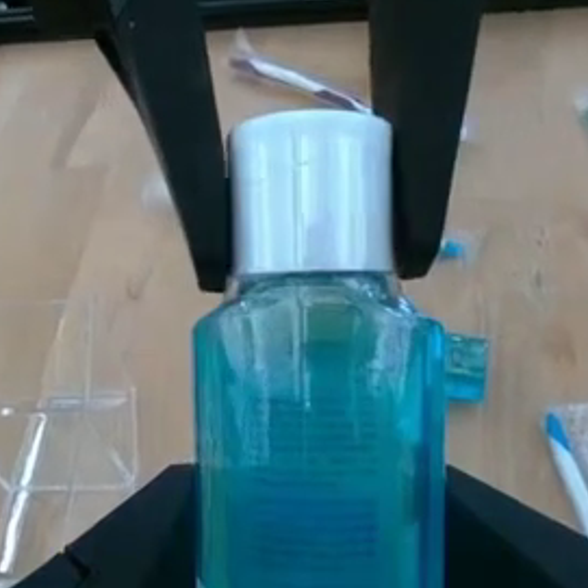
> Does the white cap surpass 1.5 in in width? Yes or no?
No
